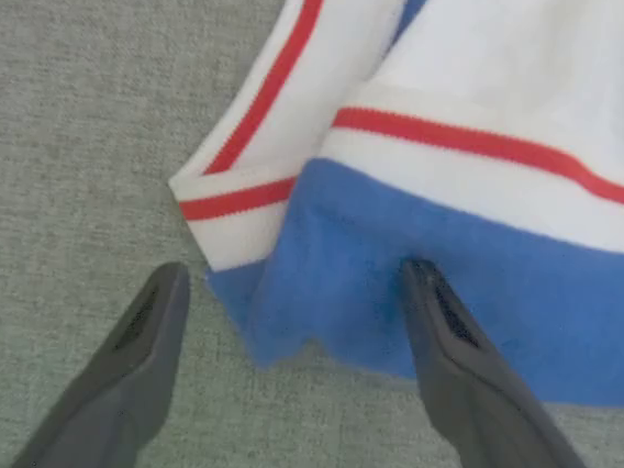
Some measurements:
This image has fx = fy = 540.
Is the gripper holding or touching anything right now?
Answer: It seems to be touching the fabric
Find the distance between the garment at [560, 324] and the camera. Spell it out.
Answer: Eleven centimetres
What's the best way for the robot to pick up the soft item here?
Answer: Pinch a folded edge gently and lift slowly so the fabric doesn't slip or bunch up.
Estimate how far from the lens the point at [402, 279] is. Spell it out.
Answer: Eleven centimetres
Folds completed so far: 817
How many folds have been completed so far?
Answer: So far, 817 folds have been completed.
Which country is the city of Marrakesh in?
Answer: Morocco
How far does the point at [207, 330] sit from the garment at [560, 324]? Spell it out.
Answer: Seven centimetres
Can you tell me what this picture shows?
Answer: Two dark gripper fingers are at a folded piece of white, red and blue fabric lying on a grey-green woven surface.
